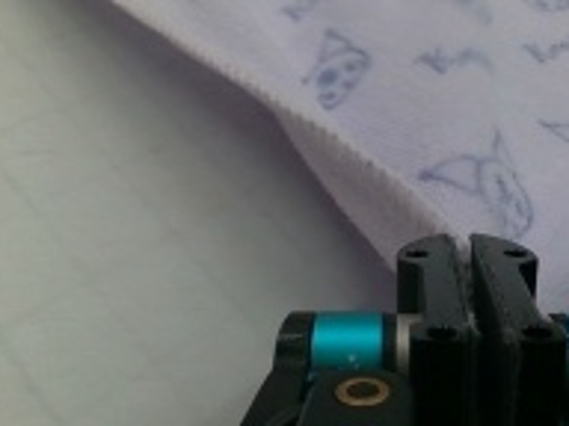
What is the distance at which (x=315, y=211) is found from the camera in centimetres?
15.6

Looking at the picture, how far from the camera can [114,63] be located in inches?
7.21

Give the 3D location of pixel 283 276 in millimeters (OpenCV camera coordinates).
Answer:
(0, 14, 144)

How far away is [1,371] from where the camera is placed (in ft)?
0.417

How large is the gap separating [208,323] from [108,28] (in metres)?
0.099

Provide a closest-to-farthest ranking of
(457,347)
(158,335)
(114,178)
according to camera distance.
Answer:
(457,347) < (158,335) < (114,178)

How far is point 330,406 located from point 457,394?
0.017m

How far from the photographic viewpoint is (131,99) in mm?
175

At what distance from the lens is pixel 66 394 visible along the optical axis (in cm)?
12.5

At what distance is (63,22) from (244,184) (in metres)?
0.075

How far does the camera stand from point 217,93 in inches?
7.09

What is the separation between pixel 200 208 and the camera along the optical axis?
0.154m

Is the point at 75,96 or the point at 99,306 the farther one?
the point at 75,96

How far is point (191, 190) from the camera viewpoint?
157 mm

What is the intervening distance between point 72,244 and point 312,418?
9.4 cm

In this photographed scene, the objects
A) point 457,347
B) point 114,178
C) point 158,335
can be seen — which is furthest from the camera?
point 114,178

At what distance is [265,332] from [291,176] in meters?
0.044

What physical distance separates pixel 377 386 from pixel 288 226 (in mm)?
84

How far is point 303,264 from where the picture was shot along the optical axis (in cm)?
14.6

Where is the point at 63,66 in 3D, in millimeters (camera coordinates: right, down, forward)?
(-55, -37, 180)

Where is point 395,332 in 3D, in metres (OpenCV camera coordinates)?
(0.015, 0.016, 0.083)

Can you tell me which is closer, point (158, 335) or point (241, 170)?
point (158, 335)
